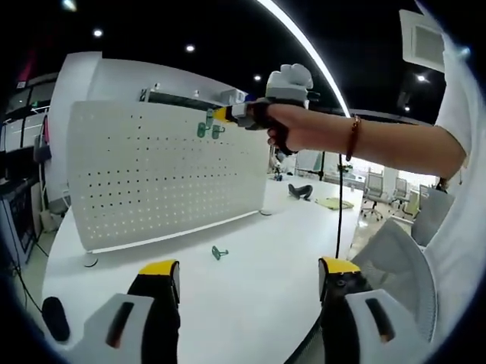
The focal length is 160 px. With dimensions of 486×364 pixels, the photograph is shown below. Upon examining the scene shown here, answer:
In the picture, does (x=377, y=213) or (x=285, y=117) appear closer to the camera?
(x=285, y=117)

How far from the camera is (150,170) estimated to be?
14.13 inches

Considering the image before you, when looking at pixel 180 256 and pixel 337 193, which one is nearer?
pixel 180 256

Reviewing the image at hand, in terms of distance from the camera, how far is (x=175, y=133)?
38.5 centimetres

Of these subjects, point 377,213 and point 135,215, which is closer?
point 135,215

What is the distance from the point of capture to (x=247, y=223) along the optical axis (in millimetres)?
595

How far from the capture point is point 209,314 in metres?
0.201

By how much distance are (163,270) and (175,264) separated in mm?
12

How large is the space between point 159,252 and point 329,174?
3.477m

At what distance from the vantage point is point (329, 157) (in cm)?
475.1

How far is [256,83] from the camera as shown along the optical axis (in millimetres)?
3730

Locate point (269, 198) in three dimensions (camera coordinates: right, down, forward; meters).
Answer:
(0.158, 0.101, 0.945)

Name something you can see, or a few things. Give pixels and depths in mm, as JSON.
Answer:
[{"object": "spare green hook", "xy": [220, 252], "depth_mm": 385}, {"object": "pegboard", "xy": [151, 179], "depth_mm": 364}, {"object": "white table", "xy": [250, 289], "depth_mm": 273}]

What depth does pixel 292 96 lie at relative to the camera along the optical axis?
0.710ft

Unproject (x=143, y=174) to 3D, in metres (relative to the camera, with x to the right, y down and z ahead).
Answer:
(-0.245, -0.021, 0.346)

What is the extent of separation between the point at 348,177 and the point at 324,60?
2.443m

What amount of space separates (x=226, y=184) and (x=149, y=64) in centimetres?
292.6

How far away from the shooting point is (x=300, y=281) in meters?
0.296
